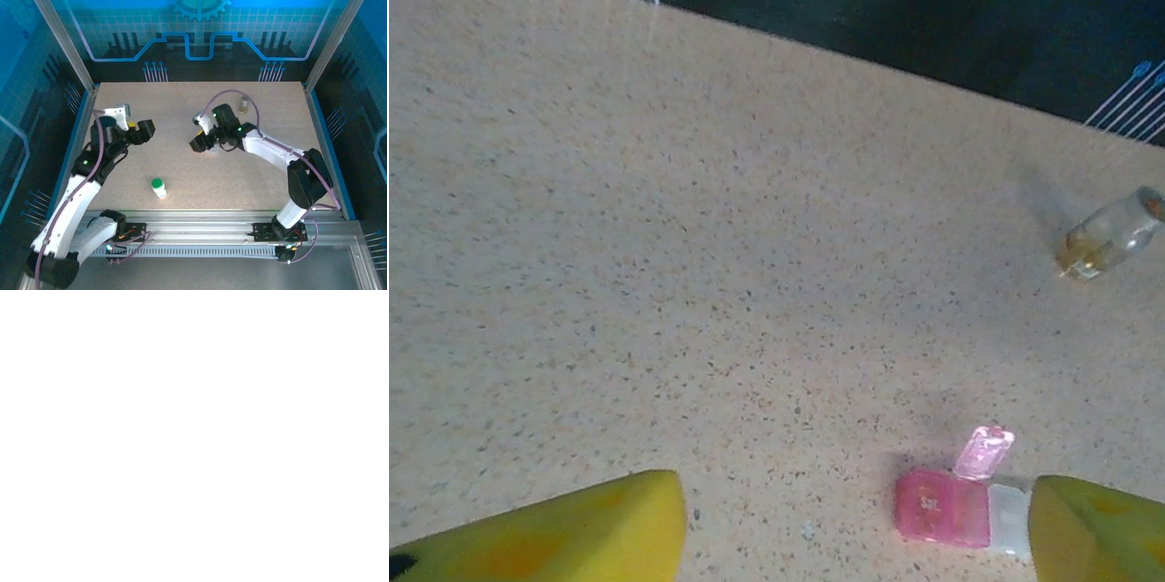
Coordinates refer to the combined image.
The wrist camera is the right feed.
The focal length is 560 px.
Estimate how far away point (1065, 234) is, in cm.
55.6
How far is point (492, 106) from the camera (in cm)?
35.5
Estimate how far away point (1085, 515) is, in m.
0.07
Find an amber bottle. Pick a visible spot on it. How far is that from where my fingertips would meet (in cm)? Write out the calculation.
Where the fingertips would meet: pixel (854, 503), depth ~ 9.3 cm
Amber bottle: pixel (1112, 236), depth ~ 48.4 cm
Forward = object depth - fingertip depth = 48.4 - 9.3 = 39.1 cm
Right of the fingertips ~ 23.0 cm
Down from the fingertips ~ -8.9 cm
Total distance = sqrt(forward**2 + right**2 + down**2) = sqrt(39.1**2 + 23.0**2 + (-8.9)**2) = 46.2 cm
